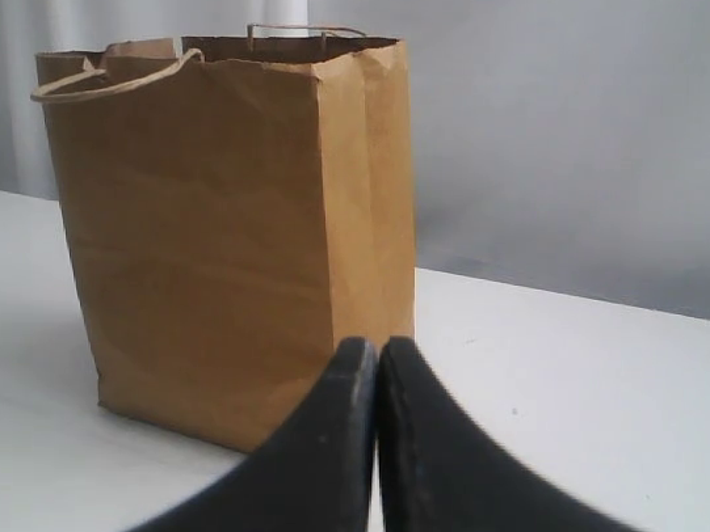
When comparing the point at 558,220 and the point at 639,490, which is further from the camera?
the point at 558,220

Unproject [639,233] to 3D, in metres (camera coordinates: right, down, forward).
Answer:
(0.341, -0.039, 0.772)

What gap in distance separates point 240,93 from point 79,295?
21.7cm

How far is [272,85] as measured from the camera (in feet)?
1.073

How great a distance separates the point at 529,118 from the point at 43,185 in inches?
35.39

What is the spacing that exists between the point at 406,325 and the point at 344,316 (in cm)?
12.6

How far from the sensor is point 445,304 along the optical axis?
68.6 centimetres

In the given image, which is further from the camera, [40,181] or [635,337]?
[40,181]

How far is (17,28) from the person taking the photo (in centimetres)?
108.3

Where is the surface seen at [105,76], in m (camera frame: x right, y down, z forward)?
(-0.144, -0.110, 0.374)

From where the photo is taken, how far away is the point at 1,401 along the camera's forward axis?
52.6 cm

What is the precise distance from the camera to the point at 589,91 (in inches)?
29.12

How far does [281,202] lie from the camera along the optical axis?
352 millimetres

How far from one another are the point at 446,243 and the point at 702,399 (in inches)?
16.84

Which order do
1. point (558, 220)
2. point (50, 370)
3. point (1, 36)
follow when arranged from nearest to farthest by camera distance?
point (50, 370)
point (558, 220)
point (1, 36)

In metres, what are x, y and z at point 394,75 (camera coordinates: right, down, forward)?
(0.025, -0.123, 0.411)

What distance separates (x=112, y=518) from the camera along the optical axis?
1.353ft

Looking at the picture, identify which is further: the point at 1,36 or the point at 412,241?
the point at 1,36

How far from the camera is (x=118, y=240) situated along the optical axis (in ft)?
1.398

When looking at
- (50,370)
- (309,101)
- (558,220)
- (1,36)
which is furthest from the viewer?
(1,36)

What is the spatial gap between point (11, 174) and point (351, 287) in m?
1.077

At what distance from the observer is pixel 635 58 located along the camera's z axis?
0.704 meters

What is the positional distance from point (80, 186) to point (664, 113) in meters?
0.607
